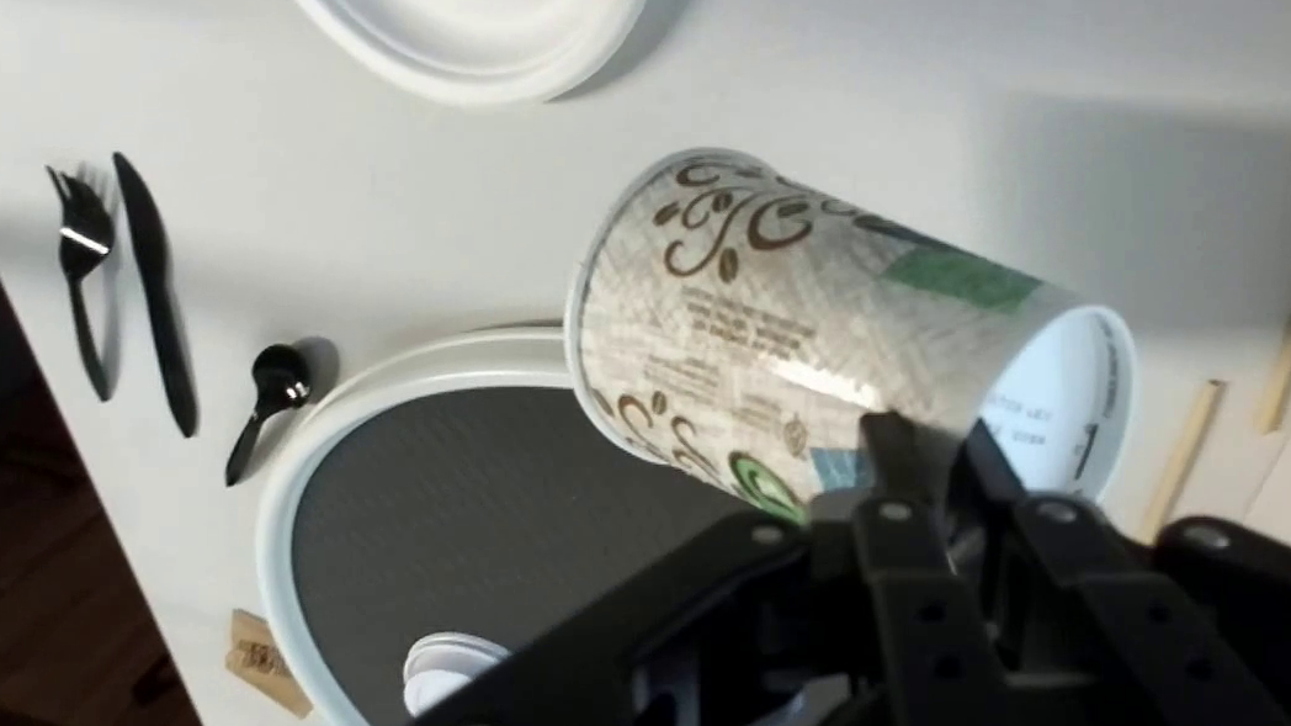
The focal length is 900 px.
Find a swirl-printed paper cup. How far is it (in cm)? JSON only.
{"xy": [806, 309], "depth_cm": 17.6}
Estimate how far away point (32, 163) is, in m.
0.409
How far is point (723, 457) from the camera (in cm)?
19.5
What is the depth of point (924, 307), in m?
0.166
